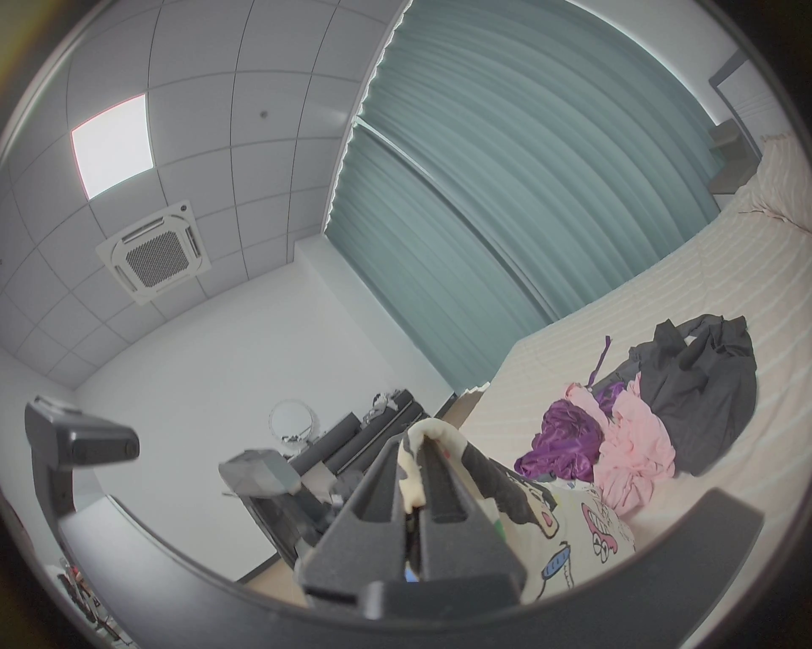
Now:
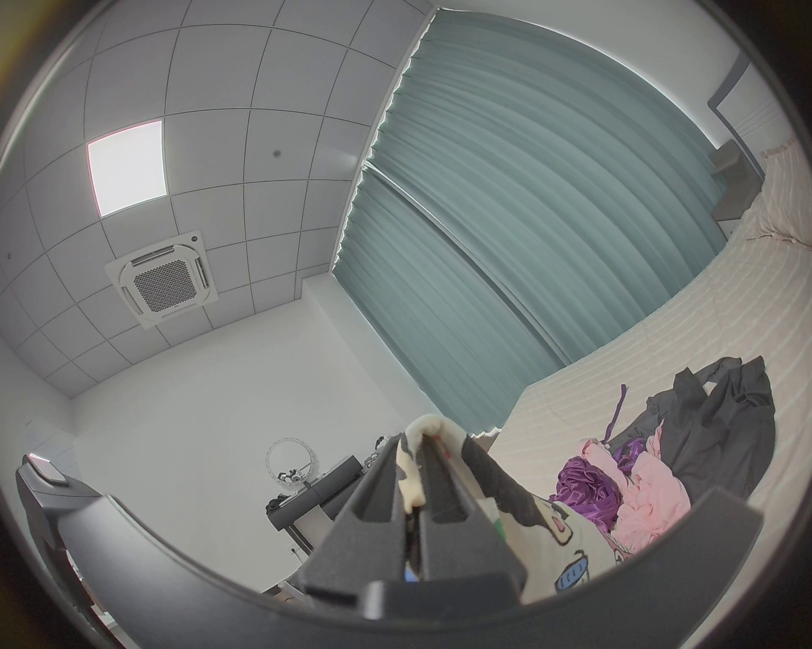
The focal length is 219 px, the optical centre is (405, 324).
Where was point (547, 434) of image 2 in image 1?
[534, 382]
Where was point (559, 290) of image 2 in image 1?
[550, 248]
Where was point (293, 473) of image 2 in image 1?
[296, 437]
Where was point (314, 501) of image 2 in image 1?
[317, 458]
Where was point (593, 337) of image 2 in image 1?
[582, 295]
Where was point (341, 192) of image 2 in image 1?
[331, 150]
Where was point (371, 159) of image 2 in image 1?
[361, 115]
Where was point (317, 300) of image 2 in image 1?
[310, 262]
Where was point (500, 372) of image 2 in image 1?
[491, 328]
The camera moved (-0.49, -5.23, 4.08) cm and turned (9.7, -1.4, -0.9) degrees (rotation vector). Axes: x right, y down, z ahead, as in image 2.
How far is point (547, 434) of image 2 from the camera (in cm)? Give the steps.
Match in image 1: (534, 382)
Lens distortion: too large to triangulate
Estimated depth: about 75.7 cm
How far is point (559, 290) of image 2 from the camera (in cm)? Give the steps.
Match in image 1: (550, 248)
Lens distortion: too large to triangulate
Estimated depth: about 125.3 cm
